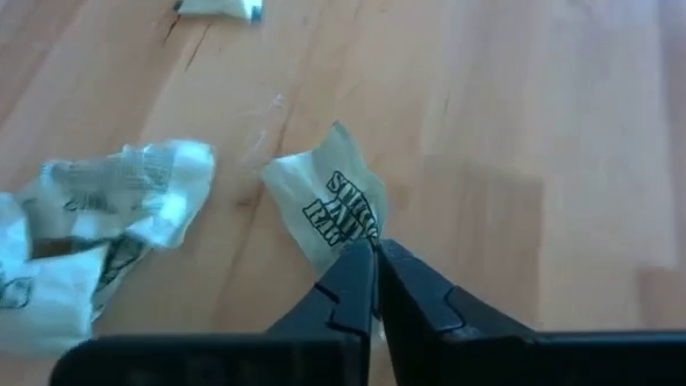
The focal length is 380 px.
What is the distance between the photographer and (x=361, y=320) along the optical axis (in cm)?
6.2

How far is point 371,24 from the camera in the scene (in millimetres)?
144

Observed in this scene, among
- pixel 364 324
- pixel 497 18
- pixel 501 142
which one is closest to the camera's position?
pixel 364 324

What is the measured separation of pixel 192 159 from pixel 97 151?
36mm

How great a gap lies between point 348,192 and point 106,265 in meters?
0.067

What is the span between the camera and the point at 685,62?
0.143 meters

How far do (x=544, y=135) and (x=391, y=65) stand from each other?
2.32 inches

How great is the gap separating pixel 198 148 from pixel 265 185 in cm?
2.3

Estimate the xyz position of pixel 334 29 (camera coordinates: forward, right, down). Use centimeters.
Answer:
(14.3, -0.3, -6.2)

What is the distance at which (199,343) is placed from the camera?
3.4 centimetres

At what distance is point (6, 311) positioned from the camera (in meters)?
0.086

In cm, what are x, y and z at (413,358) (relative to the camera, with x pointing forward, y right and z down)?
(7.4, 1.4, 3.3)

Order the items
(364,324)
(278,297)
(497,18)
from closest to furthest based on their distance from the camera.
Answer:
(364,324)
(278,297)
(497,18)

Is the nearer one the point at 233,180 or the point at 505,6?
the point at 233,180

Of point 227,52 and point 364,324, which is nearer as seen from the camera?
point 364,324

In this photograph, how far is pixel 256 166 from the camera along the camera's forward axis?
0.121 m

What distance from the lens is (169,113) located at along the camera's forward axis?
127 millimetres

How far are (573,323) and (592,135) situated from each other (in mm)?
65

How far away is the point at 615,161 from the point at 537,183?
3.0 cm

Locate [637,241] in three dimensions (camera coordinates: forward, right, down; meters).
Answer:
(0.117, 0.092, 0.015)

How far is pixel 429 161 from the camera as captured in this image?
0.124 meters

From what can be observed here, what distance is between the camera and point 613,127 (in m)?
0.131

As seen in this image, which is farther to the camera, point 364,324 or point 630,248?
point 630,248
